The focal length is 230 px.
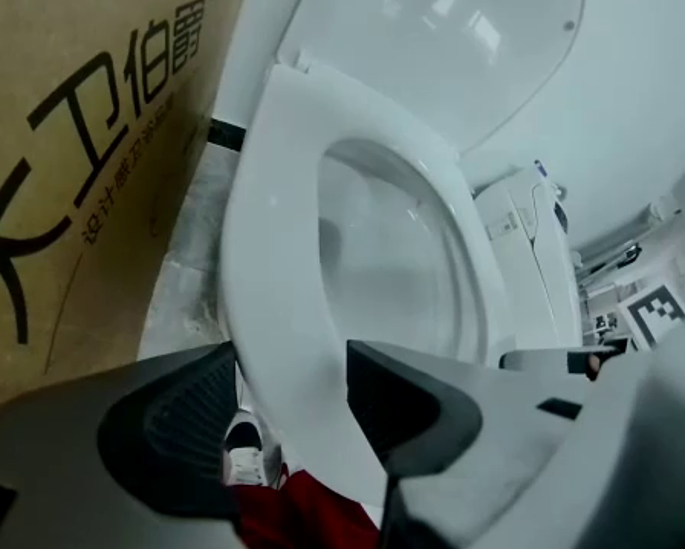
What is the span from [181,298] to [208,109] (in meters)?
0.438

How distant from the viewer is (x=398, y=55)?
215 mm

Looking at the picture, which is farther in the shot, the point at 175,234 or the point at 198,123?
the point at 175,234

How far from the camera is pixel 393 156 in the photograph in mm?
296

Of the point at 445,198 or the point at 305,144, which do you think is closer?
the point at 305,144

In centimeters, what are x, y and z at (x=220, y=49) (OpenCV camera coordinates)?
(-20.1, -40.2, 25.6)

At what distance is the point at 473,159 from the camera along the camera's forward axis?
0.705 meters

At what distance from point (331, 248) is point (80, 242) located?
1.241 ft

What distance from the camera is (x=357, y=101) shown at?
238mm

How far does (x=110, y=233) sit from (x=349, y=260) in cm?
36.0

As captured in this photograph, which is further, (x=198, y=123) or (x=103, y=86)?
(x=198, y=123)

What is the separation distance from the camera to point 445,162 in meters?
0.337

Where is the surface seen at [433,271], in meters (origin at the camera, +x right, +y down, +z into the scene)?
(0.145, -0.003, 0.371)

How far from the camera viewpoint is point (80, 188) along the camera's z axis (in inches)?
3.19

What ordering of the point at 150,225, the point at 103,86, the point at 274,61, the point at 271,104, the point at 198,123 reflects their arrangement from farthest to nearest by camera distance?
the point at 198,123 → the point at 150,225 → the point at 274,61 → the point at 271,104 → the point at 103,86

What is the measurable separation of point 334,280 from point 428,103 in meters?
0.329

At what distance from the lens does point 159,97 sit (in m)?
0.138

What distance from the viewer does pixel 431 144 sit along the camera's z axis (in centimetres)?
32.1

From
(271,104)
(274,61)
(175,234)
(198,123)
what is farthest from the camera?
(175,234)

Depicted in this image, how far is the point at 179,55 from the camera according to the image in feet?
0.436

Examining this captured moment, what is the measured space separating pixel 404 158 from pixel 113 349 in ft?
1.561

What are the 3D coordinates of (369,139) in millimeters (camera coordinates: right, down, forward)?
(38, -160, 252)

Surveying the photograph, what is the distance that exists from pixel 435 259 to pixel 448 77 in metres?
0.269
